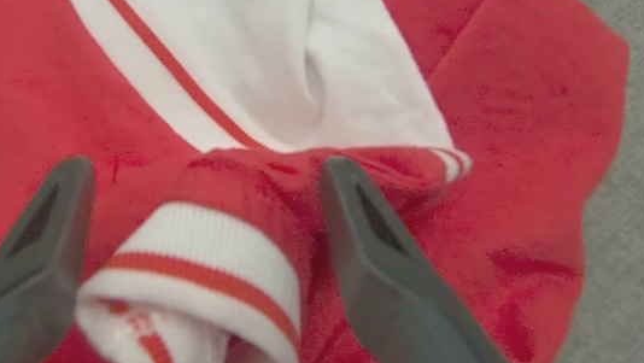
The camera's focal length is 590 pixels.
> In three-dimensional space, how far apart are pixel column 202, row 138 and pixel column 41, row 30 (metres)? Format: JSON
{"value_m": 0.057}
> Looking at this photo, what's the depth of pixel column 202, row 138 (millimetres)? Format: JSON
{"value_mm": 142}
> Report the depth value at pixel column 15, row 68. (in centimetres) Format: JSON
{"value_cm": 14.3}
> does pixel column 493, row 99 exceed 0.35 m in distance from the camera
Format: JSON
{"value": false}
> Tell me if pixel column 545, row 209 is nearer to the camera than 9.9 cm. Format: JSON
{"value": false}
